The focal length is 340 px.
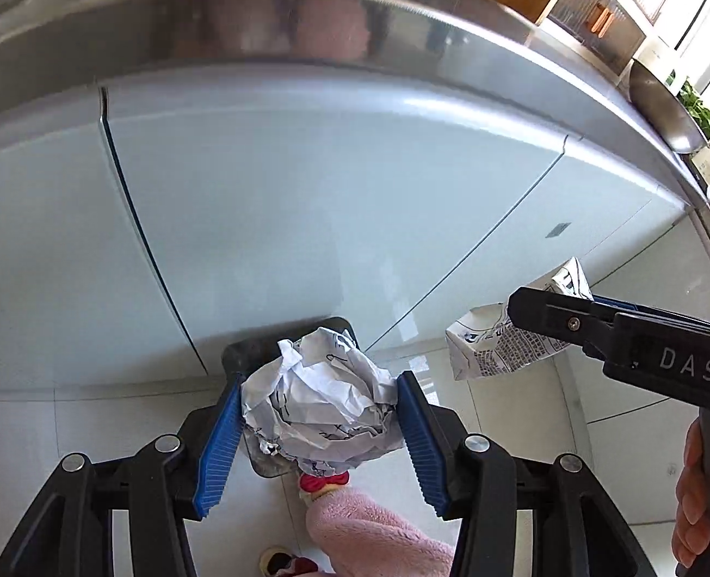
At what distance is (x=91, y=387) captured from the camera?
61.8cm

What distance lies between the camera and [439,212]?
0.312 metres

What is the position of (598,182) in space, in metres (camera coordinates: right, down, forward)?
(0.309, -0.133, 0.323)

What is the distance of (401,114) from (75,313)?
39.4cm

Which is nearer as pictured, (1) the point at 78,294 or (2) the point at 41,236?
(2) the point at 41,236

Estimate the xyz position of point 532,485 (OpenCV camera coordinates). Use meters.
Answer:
(0.045, 0.048, 0.064)

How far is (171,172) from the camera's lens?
0.594 feet

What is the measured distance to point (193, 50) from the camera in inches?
3.95

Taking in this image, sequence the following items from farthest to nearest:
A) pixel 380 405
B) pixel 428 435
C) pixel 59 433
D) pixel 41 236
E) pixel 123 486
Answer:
1. pixel 59 433
2. pixel 41 236
3. pixel 380 405
4. pixel 428 435
5. pixel 123 486

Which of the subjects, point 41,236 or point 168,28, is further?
point 41,236

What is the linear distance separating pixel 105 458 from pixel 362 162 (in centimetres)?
84.3

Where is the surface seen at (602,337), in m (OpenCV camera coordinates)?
(0.092, 0.017, 0.098)

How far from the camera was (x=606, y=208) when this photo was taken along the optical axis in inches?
15.70

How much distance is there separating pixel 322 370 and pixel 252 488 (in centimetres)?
73.1

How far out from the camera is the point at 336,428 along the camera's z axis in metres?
0.105

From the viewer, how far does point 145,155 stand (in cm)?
16.0

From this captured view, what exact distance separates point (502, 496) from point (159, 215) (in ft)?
0.825

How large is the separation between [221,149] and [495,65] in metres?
0.167

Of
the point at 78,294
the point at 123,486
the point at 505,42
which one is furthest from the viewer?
the point at 78,294

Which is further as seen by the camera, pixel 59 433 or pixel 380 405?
pixel 59 433

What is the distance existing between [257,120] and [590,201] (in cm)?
42.5

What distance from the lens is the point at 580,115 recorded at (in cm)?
18.3

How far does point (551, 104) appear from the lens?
0.563ft
